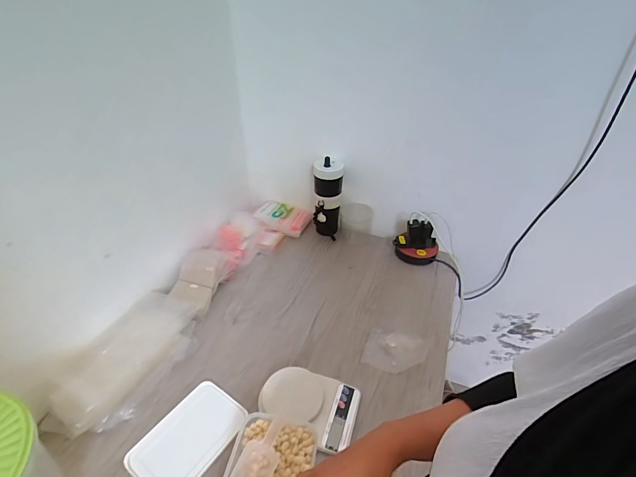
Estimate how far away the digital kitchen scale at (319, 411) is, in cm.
67.8
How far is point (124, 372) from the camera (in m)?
0.689
